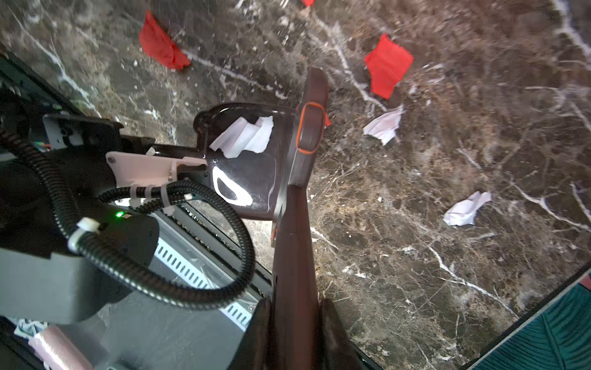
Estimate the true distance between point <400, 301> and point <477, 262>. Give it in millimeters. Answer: 143mm
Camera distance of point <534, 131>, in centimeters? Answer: 31.4cm
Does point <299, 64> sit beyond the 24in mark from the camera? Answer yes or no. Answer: no
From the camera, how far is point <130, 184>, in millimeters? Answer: 210mm
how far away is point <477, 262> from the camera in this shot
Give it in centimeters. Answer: 35.4cm
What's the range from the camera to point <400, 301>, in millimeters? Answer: 378mm
